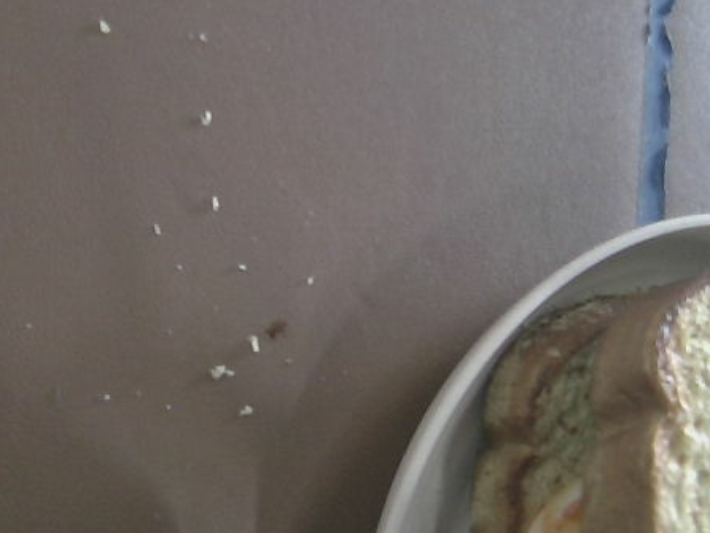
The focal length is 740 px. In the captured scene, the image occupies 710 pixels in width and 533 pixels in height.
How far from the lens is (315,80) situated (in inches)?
6.88

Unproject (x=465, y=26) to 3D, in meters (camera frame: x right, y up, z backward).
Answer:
(0.028, 0.061, -0.191)

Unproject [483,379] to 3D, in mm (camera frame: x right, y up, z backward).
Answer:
(31, -27, -182)

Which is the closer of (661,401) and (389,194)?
(661,401)

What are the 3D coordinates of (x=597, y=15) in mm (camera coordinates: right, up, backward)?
(67, 69, -208)

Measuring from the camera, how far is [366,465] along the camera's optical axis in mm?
181

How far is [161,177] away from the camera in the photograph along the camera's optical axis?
0.161m

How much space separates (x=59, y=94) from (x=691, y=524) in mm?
151

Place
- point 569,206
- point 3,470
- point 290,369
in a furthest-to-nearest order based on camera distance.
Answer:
point 569,206
point 290,369
point 3,470

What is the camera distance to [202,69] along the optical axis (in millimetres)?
164

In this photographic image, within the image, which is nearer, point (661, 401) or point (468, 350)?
point (661, 401)

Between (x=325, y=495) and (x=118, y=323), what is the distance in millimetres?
64

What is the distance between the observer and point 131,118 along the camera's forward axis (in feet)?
0.517

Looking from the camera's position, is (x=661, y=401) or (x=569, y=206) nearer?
(x=661, y=401)

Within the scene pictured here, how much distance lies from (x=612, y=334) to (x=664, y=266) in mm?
41

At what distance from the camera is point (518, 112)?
0.198 metres

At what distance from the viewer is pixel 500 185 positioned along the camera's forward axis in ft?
0.642

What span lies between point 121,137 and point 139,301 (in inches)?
1.40

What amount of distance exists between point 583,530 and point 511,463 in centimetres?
2.2

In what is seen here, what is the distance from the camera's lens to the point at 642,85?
21.4 centimetres

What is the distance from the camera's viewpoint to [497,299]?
19.6 centimetres

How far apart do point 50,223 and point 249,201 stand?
0.043 meters

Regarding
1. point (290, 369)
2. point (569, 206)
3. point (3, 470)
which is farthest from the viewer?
point (569, 206)
